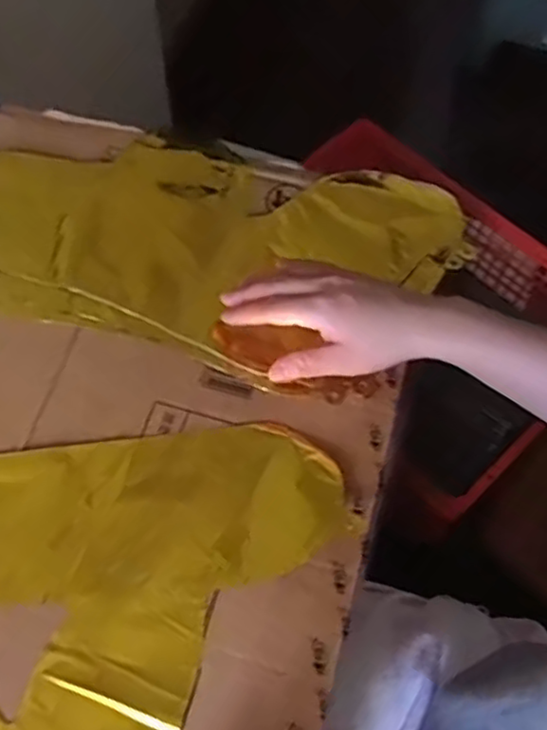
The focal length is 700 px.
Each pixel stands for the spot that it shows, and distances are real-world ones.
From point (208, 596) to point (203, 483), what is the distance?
0.076 m

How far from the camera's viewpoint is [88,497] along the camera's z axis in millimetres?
469

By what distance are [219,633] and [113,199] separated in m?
0.352

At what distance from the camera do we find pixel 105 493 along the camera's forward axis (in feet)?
1.544

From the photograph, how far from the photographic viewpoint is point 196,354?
52.2 cm

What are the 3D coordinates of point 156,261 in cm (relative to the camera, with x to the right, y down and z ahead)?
(-9.2, -8.2, 55.4)

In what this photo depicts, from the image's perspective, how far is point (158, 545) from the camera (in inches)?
18.02

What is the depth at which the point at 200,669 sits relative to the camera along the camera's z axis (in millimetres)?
424

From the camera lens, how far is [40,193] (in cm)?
59.4

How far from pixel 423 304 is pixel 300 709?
0.273 meters

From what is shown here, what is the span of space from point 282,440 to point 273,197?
0.218m

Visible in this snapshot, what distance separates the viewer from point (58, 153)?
62.4 cm

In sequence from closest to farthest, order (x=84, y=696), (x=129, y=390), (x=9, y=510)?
(x=84, y=696)
(x=9, y=510)
(x=129, y=390)

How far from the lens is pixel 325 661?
1.432 ft

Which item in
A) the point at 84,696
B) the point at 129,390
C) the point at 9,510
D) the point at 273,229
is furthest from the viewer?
the point at 273,229

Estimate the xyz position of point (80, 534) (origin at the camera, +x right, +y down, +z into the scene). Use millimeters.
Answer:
(-129, 113, 457)

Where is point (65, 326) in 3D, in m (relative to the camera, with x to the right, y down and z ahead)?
(-0.158, -0.029, 0.529)

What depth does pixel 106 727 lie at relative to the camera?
40.4cm

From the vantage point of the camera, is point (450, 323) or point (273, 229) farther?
point (273, 229)

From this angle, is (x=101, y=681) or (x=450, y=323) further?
(x=450, y=323)

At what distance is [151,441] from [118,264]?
0.152 m

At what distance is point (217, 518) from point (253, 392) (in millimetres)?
98

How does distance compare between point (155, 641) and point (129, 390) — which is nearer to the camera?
point (155, 641)
